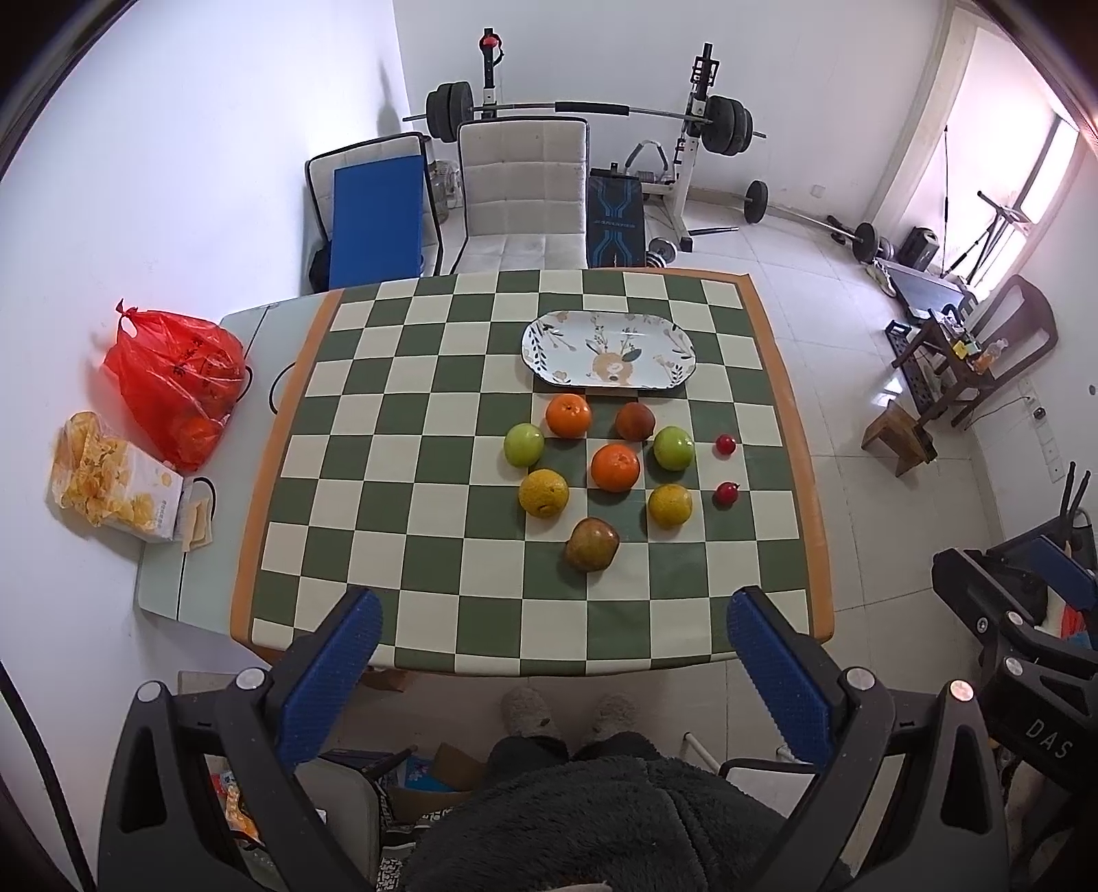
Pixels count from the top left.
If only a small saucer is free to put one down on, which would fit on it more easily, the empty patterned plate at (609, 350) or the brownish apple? the brownish apple
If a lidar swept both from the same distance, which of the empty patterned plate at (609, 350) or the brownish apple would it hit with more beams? the empty patterned plate
